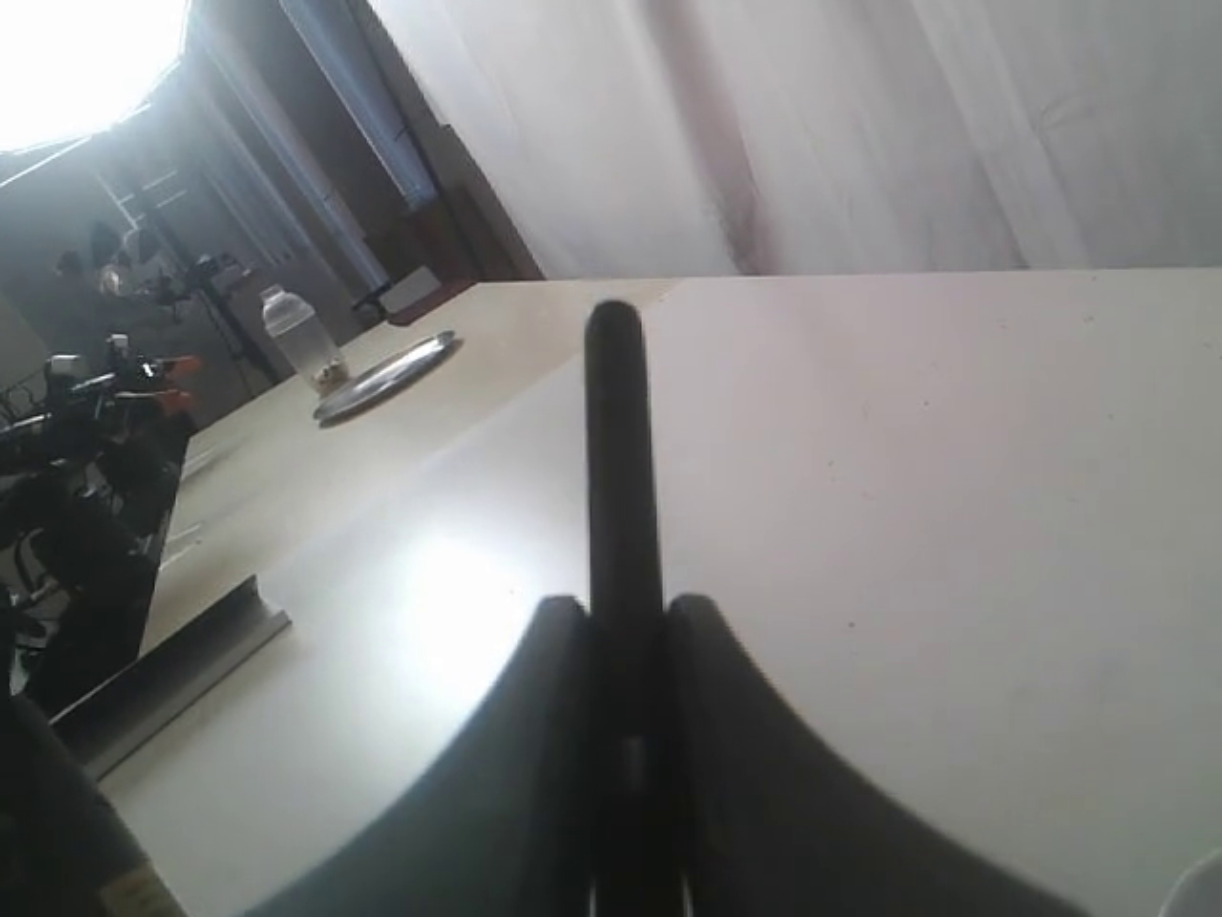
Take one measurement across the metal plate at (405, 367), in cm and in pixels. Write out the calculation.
True size ~ 27.0 cm
Edges: (315, 417), (459, 338)
Size in pixels = sqrt((459 - 315)**2 + (417 - 338)**2) = 164 px
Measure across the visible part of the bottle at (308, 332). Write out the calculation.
True size ~ 8.9 cm
Edges: (284, 351), (322, 323)
Size in pixels = sqrt((322 - 284)**2 + (351 - 323)**2) = 47 px
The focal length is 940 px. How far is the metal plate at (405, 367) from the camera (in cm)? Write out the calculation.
Distance = focal length * true size / size in pixels = 940 * 27.0 / 164 = 154.8 cm
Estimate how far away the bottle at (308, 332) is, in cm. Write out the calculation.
Distance = focal length * true size / size in pixels = 940 * 8.9 / 47 = 178.0 cm
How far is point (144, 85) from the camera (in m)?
2.438
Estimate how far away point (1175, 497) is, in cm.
35.6
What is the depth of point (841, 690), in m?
0.357
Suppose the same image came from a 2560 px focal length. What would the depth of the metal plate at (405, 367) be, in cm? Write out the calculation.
Distance = focal length * true size / size in pixels = 2560 * 27.0 / 164 = 421.5 cm
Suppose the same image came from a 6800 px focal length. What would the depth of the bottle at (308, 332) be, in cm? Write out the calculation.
Distance = focal length * true size / size in pixels = 6800 * 8.9 / 47 = 1287.7 cm
